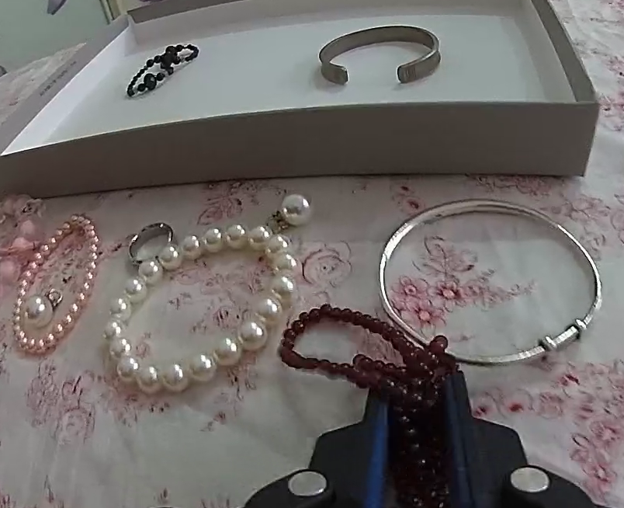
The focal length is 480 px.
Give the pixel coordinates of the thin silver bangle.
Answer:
(490, 281)

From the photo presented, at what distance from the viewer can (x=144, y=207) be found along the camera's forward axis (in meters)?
0.210

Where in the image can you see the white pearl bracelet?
(202, 303)

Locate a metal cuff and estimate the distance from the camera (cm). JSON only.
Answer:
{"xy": [380, 56], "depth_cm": 25.8}

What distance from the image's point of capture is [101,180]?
21.9cm

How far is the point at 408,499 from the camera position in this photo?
0.101m

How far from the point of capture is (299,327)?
0.486 ft

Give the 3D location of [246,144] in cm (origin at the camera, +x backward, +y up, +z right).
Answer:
(-18.7, 4.3, -2.7)

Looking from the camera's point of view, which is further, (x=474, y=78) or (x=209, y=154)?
(x=474, y=78)

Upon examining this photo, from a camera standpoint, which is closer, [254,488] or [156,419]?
[254,488]

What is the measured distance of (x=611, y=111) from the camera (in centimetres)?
19.3

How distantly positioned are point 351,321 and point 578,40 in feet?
0.790

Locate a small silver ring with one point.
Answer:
[150,235]

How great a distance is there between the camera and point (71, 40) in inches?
49.04

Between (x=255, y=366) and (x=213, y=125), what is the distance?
0.309ft

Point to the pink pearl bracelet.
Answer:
(56, 285)

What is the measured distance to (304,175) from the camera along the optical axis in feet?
0.636

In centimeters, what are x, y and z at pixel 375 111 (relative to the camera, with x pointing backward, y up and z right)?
(-16.3, 5.0, 2.1)

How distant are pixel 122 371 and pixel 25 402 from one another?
5.3cm

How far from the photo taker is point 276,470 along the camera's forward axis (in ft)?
0.395

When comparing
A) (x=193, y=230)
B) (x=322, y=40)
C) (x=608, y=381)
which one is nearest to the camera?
(x=608, y=381)

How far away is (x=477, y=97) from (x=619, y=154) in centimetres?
7.5

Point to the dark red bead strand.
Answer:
(372, 357)
